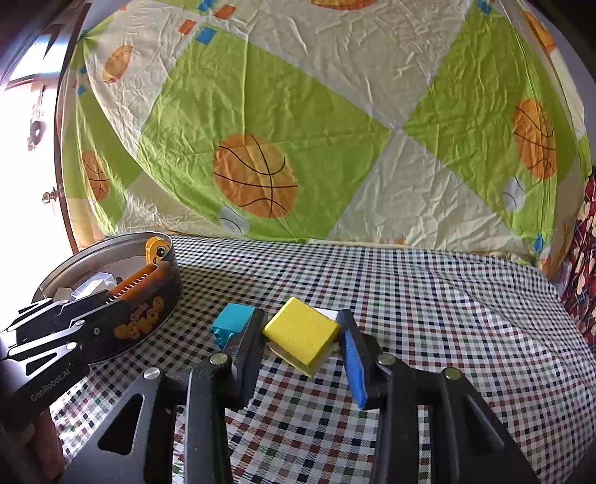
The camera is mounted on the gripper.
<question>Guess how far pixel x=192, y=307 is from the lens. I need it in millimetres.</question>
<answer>267mm.</answer>
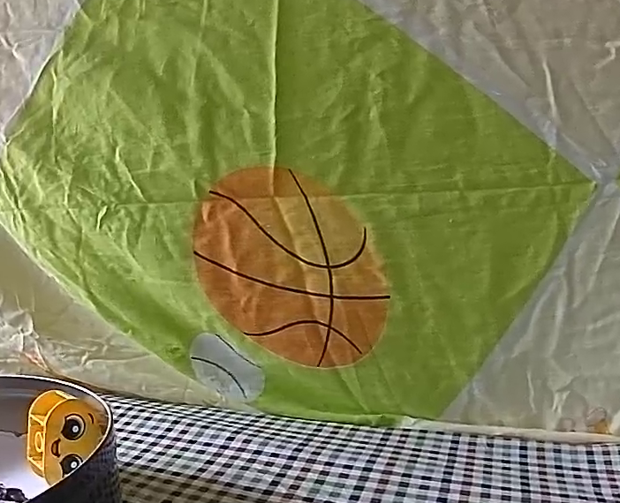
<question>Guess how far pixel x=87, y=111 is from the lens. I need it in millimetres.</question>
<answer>433mm.</answer>
